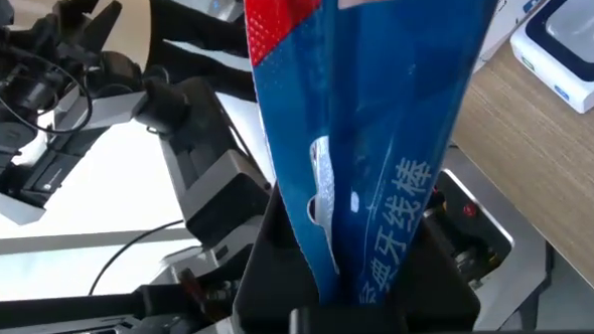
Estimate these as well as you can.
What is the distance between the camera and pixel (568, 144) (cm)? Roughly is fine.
Estimated at 32cm.
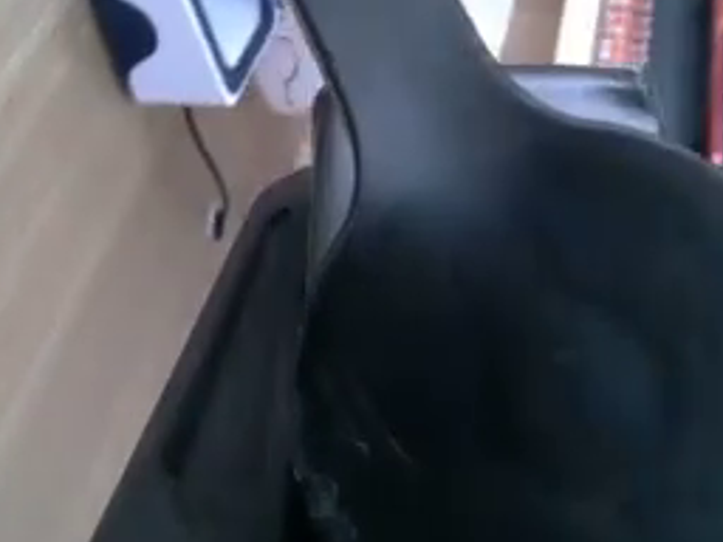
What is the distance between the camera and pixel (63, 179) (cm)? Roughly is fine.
Estimated at 50cm.
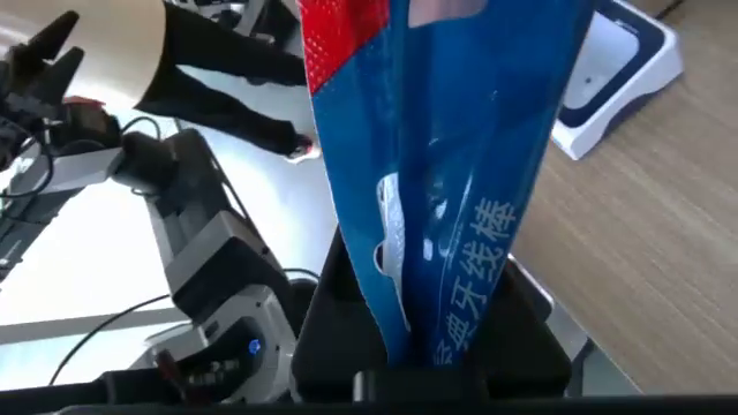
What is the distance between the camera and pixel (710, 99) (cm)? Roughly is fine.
Estimated at 30cm.
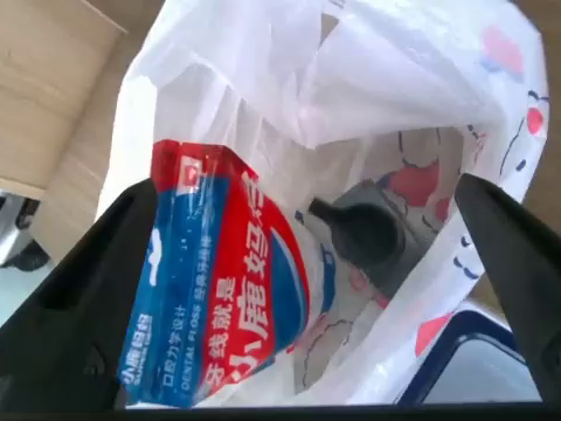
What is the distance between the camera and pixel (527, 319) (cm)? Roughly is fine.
Estimated at 9cm.
